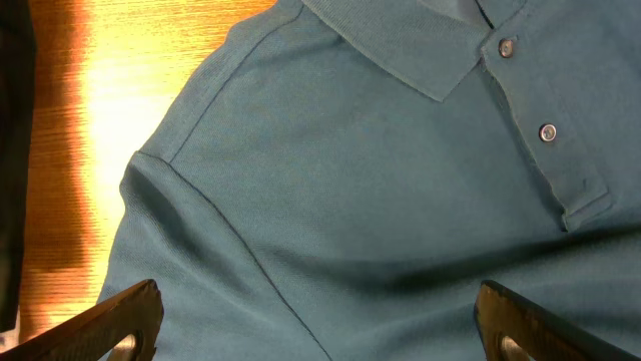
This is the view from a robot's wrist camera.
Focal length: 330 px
am i left of the collar at 419,36
Format: JSON
Answer: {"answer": true}
What is the fingertip distance to the button at 548,129? Give it in centimeters. Format: JSON
Answer: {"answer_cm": 16.9}
what is distance of the shirt at 348,184 to the camera
Give it in centimeters. Format: JSON
Answer: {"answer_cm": 20.0}
What lateral offset separates the shirt at 348,184 from the gripper's fingertips? Give it in centimeters. Format: JSON Positive means right.
Answer: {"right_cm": 1.7}
Depth of the collar at 419,36 from the viewer? Give it in centimeters. Format: JSON
Answer: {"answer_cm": 18.3}
